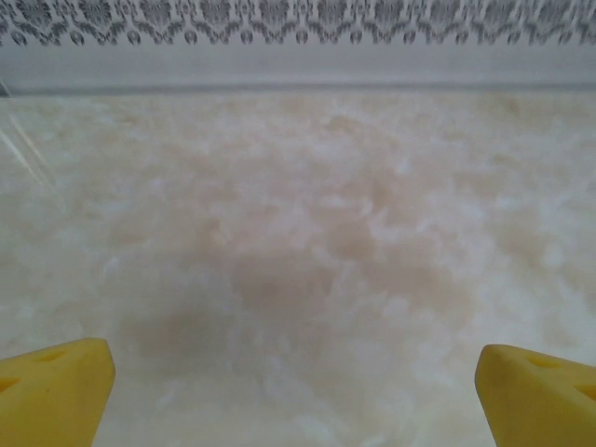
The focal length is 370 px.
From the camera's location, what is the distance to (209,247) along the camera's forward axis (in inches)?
10.94

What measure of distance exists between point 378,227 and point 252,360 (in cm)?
14.0

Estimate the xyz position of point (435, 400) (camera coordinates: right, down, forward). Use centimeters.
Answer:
(8.4, 10.2, 21.3)

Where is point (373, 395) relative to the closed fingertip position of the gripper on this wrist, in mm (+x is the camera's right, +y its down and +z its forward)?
(48, 65, 121)

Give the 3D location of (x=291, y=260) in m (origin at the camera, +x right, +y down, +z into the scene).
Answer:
(-0.001, 0.025, 0.272)

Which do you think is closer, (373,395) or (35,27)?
(373,395)

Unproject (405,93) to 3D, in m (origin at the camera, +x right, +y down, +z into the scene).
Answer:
(0.127, -0.149, 0.408)

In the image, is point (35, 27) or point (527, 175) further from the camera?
point (35, 27)

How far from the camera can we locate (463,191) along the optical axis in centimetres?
31.8

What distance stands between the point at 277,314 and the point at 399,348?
0.08 metres

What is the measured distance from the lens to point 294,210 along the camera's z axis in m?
0.30

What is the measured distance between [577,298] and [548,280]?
0.066 ft

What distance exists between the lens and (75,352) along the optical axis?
0.08 meters

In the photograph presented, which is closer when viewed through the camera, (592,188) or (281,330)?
(281,330)

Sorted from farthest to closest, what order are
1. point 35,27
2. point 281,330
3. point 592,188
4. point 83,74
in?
1. point 83,74
2. point 35,27
3. point 592,188
4. point 281,330

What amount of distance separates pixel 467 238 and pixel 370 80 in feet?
0.76

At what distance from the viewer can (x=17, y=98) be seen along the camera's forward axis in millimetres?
393

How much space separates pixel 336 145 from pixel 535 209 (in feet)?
0.59

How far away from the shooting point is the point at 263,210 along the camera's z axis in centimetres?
30.1

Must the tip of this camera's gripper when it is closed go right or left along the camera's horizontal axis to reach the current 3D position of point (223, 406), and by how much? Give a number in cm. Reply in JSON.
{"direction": "left", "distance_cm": 4.0}

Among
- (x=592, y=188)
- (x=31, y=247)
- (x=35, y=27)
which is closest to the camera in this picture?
(x=31, y=247)

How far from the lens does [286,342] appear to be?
23.4 cm

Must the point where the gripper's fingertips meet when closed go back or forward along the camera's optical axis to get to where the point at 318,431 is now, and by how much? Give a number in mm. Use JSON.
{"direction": "forward", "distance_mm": 109}

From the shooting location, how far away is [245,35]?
1.292 ft

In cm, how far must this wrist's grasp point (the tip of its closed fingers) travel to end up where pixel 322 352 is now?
14.5

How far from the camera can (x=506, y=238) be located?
287 mm

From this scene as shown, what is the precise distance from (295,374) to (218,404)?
48 millimetres
